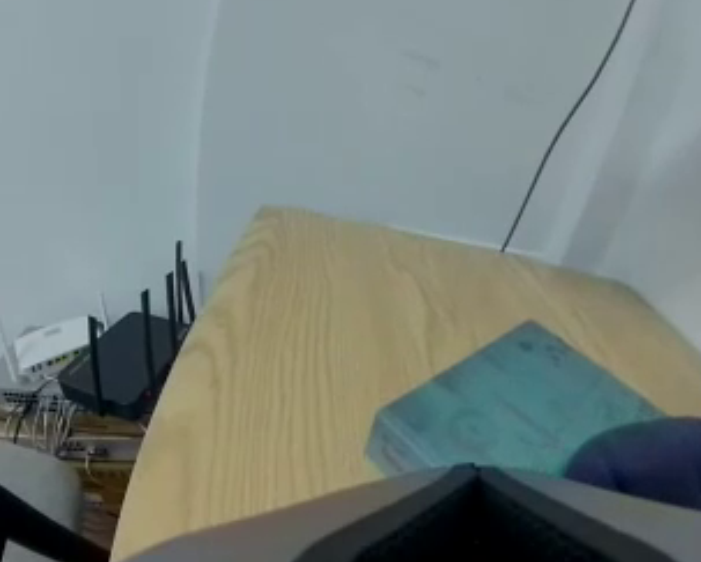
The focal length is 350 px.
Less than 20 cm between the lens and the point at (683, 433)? Yes
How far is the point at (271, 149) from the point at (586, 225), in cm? Approx. 57.2 cm
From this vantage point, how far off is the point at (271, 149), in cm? Approx. 57.3 cm
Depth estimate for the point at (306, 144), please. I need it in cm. Approx. 56.8 cm
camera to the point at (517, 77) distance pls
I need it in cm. Approx. 48.8 cm
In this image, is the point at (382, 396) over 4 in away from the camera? Yes
